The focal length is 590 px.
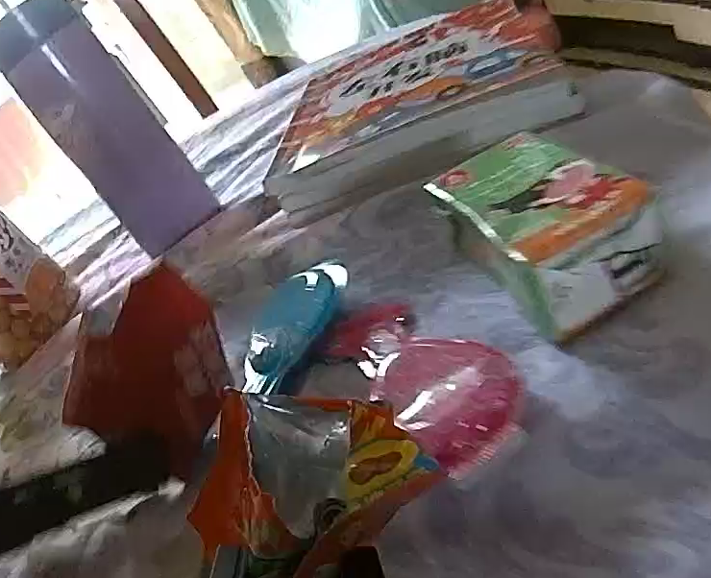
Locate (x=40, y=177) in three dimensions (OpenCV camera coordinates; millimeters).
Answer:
(-1731, -707, 2986)

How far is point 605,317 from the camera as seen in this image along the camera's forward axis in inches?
6.34

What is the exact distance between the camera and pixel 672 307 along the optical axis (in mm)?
152

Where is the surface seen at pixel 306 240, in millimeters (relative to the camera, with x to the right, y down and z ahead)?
(-22, -23, 280)

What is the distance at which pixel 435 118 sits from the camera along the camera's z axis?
0.264 metres

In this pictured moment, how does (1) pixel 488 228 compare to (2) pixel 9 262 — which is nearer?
(1) pixel 488 228

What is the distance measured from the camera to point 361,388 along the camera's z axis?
189 mm

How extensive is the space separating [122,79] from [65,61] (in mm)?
37

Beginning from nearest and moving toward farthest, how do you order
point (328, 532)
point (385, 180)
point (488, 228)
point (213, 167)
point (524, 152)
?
point (328, 532) < point (488, 228) < point (524, 152) < point (385, 180) < point (213, 167)

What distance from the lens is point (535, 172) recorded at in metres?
0.189

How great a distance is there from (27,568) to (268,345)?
13.6 centimetres

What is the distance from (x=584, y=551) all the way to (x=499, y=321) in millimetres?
85

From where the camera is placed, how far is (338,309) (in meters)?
0.226

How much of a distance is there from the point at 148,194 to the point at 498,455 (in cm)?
28.7

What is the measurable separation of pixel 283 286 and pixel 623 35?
152.1 cm

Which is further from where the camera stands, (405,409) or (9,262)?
(9,262)

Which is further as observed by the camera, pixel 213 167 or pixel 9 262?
pixel 213 167

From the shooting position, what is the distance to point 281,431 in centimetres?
11.0

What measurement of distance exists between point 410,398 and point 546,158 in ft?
0.323

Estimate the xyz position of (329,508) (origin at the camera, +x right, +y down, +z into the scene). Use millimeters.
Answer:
(-4, 38, 99)

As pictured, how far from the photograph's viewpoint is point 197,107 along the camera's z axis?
2.356 meters

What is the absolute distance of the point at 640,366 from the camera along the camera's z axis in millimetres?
143

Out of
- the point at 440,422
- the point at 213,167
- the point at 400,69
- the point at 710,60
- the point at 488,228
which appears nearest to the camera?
the point at 440,422
